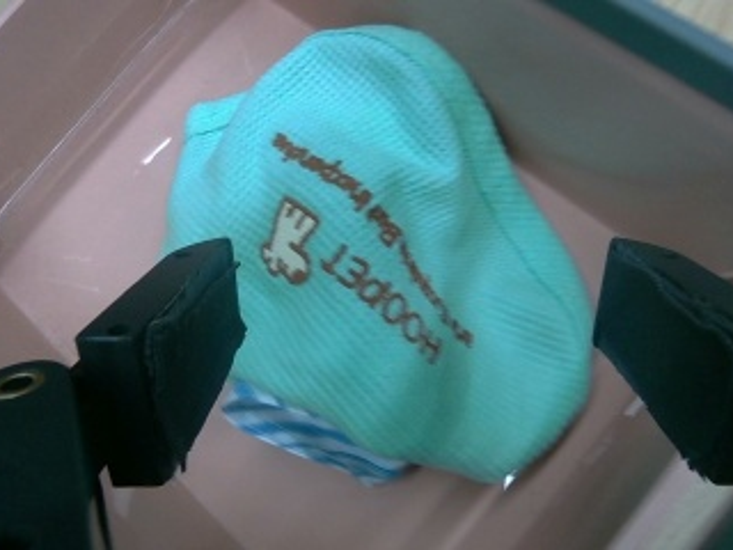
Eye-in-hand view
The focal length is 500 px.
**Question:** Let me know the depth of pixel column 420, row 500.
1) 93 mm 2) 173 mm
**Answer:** 2

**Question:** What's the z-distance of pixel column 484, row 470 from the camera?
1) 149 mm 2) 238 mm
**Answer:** 1

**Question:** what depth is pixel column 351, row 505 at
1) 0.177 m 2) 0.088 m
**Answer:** 1

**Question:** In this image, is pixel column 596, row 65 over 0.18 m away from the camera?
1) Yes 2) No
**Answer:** 2

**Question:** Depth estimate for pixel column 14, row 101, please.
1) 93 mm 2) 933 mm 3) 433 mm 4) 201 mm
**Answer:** 4

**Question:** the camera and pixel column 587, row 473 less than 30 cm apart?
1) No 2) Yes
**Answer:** 2

